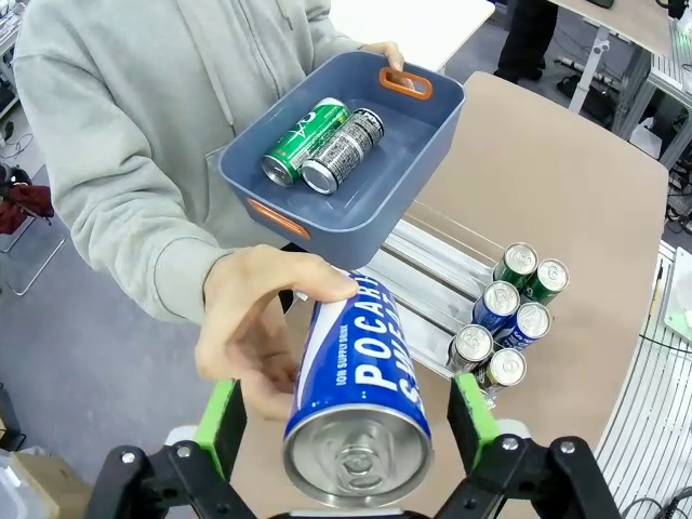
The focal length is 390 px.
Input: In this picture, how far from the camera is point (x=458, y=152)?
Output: Depth: 0.802 m.
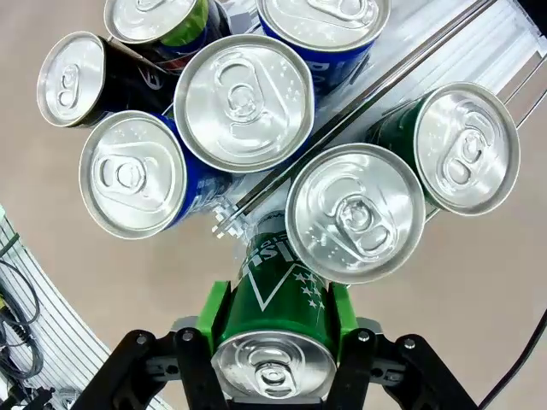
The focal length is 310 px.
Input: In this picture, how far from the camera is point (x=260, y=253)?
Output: Depth: 0.150 m.
